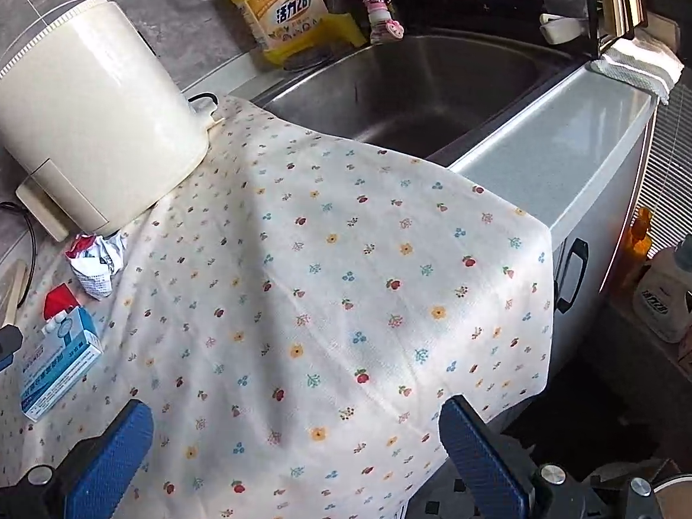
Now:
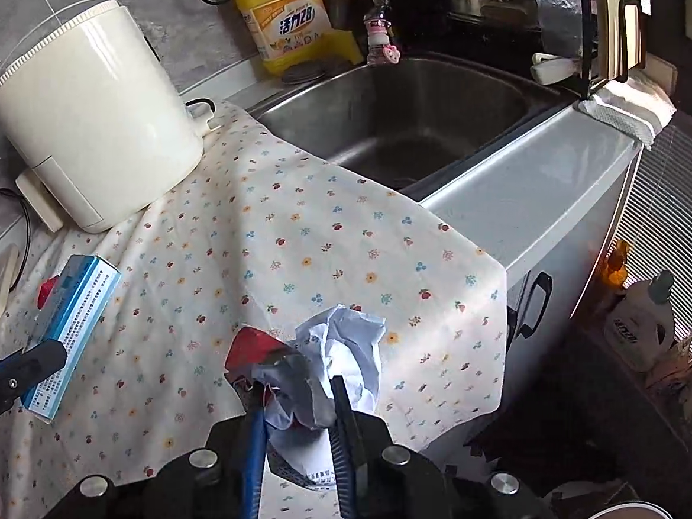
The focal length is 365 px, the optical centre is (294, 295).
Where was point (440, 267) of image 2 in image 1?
[481, 231]
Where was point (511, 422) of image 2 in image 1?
[544, 406]
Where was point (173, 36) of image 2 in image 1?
[168, 34]
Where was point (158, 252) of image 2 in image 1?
[168, 249]
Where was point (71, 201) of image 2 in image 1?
[73, 204]
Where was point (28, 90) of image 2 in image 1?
[20, 93]
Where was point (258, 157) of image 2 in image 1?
[267, 141]
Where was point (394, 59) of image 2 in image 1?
[398, 34]
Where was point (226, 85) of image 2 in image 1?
[228, 80]
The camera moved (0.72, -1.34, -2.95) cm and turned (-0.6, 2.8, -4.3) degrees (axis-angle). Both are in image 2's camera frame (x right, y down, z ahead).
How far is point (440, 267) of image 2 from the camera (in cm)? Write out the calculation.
Same point in image 1: (481, 231)
Lens distortion: too large to triangulate
Depth by eye: about 23.0 cm
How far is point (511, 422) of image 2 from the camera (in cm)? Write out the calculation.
Same point in image 1: (544, 406)
Lens distortion: too large to triangulate
Depth by eye: about 90.9 cm
